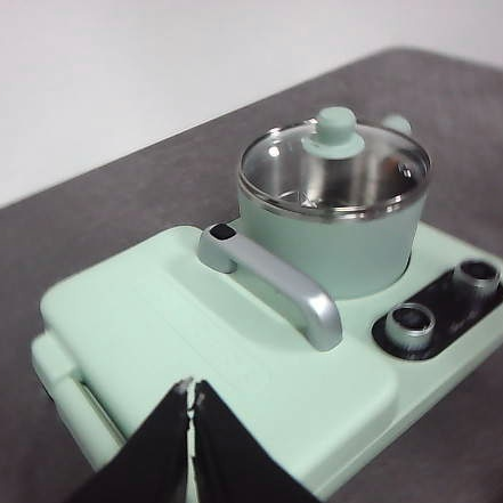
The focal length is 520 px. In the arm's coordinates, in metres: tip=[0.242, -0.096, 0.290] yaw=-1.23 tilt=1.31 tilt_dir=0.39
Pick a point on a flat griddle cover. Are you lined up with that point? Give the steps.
Flat griddle cover: pixel (193, 332)
Going straight down, the gripper lands: below the image
Offset right in the image ~ -0.026 m
Offset up in the image ~ 0.208 m
Image right, in the arm's axes = (cos(yaw), sin(yaw)) = (cos(-1.23), sin(-1.23)) = (0.334, -0.942)
Image up, in the arm's axes = (-sin(yaw), cos(yaw)) = (0.942, 0.334)
Move = offset right * image right + offset up * image up = -0.026 * (0.334, -0.942) + 0.208 * (0.942, 0.334) = (0.187, 0.094) m
Goal = tip + move = (0.242, -0.096) + (0.187, 0.094) = (0.429, -0.002) m
Length of the move = sqrt(0.187**2 + 0.094**2) = 0.209 m
Lined up (within 0.02 m)? 0.209 >= 0.02, so no
